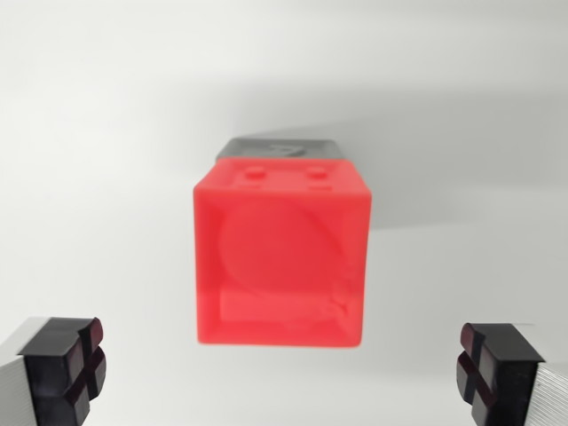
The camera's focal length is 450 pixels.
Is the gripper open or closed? The gripper is open.
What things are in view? Red cube, grey block, white surface, gripper fingers
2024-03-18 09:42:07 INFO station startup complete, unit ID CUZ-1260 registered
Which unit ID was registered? The registered unit ID was CUZ-1260.
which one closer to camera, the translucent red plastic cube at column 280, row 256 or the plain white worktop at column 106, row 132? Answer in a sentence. Out of the translucent red plastic cube at column 280, row 256 and the plain white worktop at column 106, row 132, closest to the camera is the translucent red plastic cube.
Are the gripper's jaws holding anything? No, they're empty
